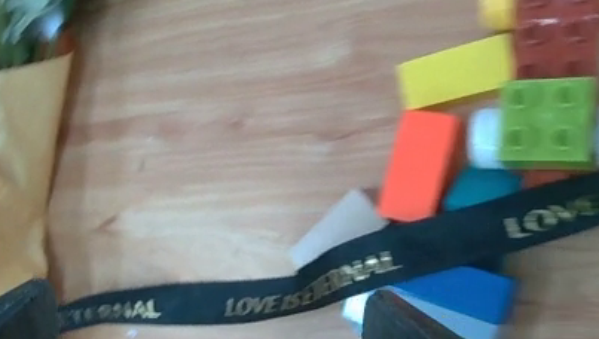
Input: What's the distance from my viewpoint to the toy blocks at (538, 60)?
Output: 27.4 centimeters.
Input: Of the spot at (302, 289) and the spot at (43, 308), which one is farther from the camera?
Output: The spot at (302, 289).
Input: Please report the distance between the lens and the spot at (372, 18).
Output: 34.3 centimeters.
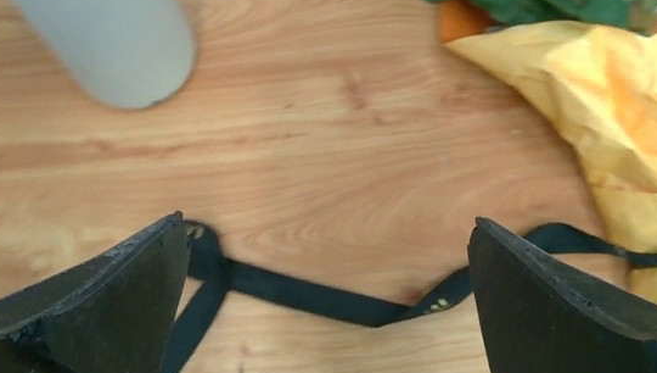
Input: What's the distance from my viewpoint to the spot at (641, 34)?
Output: 37.1 centimeters.
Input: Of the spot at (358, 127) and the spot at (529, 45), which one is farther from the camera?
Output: The spot at (358, 127).
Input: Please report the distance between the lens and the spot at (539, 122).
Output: 44.2 centimeters.
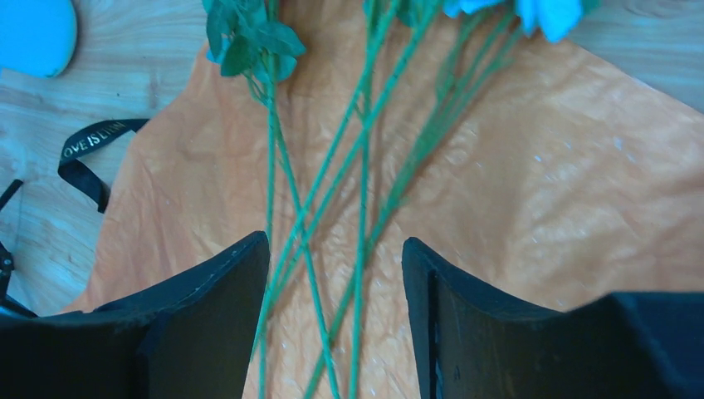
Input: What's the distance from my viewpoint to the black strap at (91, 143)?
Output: 36.7 centimeters.
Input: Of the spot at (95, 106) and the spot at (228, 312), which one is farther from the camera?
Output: The spot at (95, 106).
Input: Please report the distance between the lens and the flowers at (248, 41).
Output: 22.6 centimeters.
